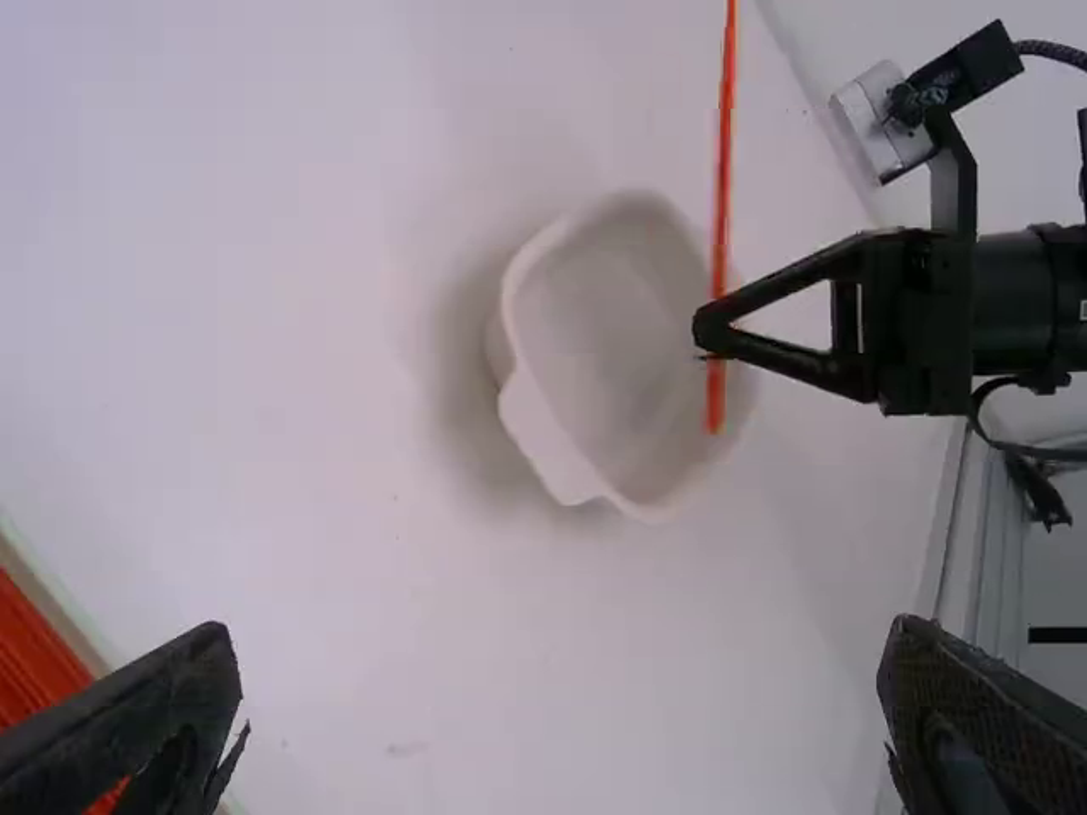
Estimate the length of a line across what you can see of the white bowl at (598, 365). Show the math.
Actual span ≈ 14.7 cm
Edges: (556, 223), (672, 513)
Span in the image = √((672 − 556)² + (513 − 223)²) = 312 px
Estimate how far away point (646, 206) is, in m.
0.381
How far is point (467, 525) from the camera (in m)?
0.278
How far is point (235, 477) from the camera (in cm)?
21.9
